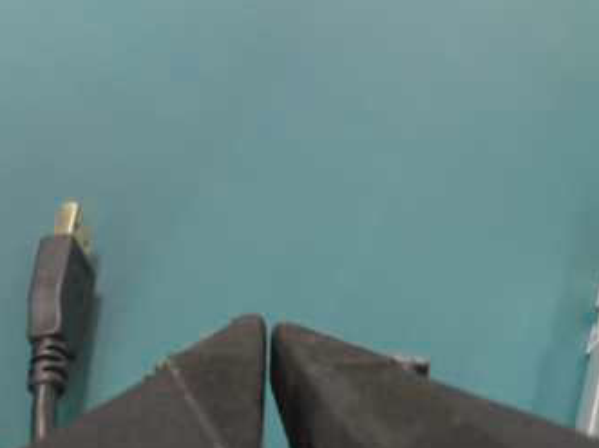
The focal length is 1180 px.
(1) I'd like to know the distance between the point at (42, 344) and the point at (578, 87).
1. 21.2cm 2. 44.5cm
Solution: 1
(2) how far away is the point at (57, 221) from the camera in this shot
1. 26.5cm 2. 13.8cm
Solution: 1
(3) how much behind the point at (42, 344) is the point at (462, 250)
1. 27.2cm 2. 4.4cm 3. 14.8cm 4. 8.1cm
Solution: 4
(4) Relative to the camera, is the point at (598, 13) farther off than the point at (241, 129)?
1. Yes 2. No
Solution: 1
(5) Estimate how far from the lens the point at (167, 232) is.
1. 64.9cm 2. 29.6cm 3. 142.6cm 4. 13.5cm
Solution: 2
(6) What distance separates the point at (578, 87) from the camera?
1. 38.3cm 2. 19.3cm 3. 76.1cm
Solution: 1
